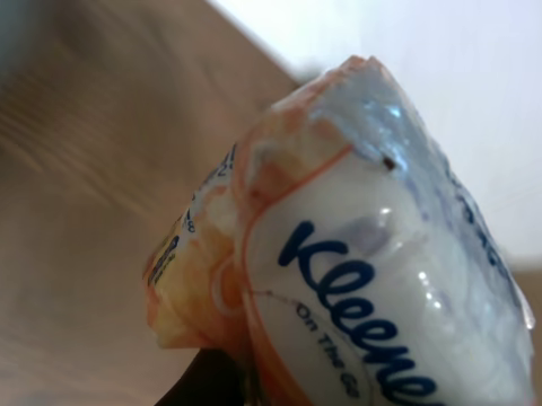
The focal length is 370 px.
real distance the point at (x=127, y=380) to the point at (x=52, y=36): 15.4 in
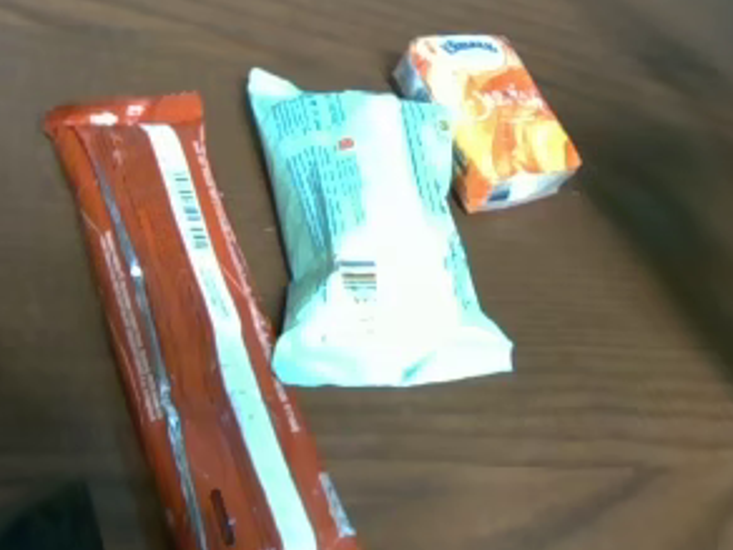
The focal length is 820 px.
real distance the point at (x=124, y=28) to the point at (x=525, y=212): 6.8 in
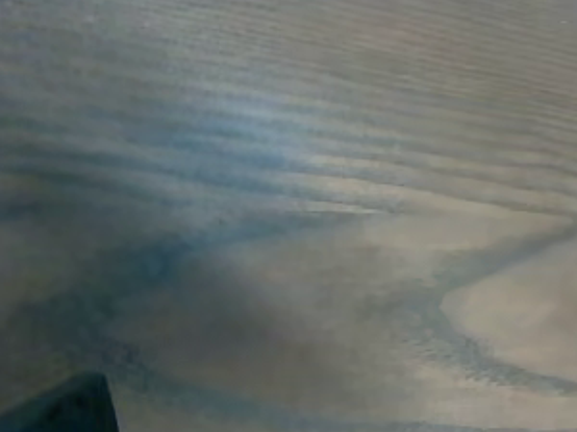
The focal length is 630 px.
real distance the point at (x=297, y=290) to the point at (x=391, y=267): 1.5 in
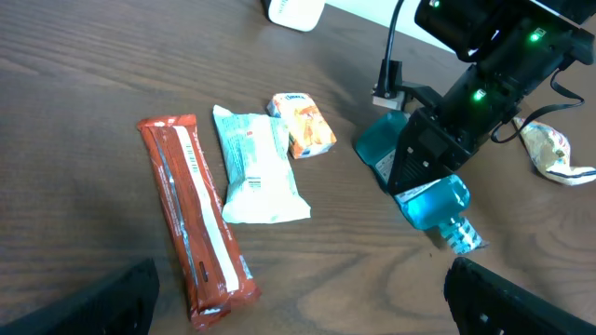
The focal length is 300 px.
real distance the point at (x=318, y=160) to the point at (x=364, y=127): 4.8 in
